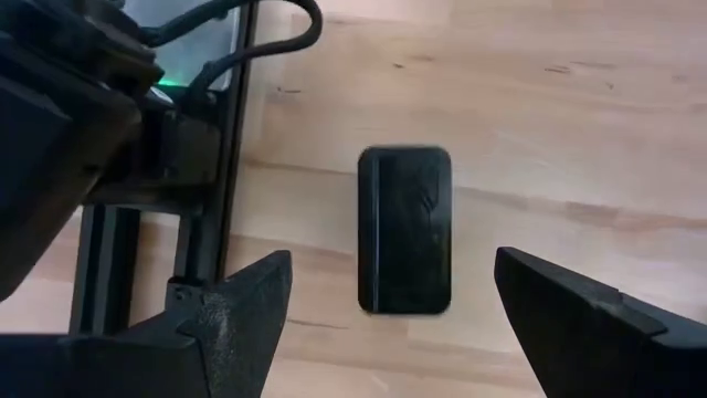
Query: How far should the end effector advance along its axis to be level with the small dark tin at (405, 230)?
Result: Something like 13mm.
